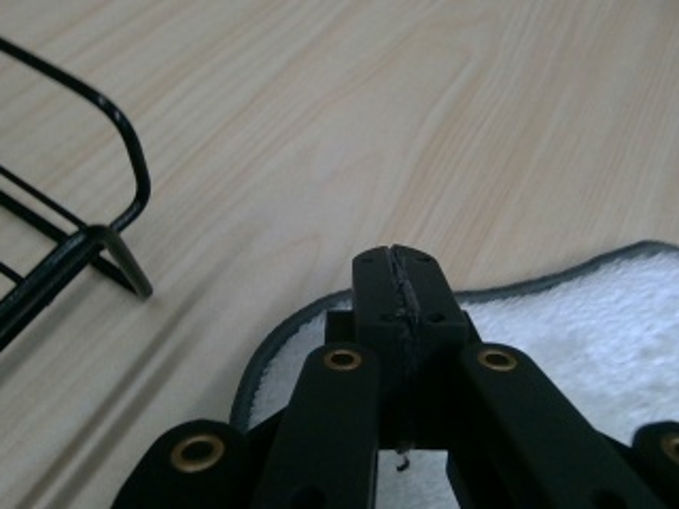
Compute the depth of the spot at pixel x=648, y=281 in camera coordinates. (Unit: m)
0.150

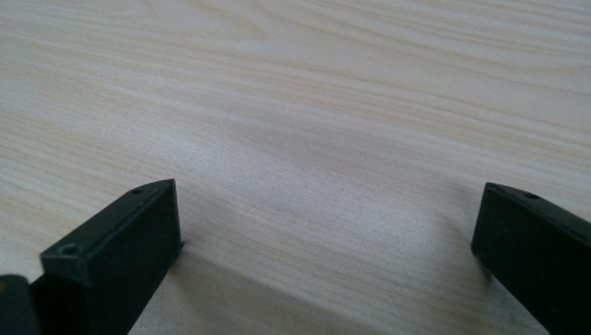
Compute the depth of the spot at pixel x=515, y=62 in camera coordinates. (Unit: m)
0.135

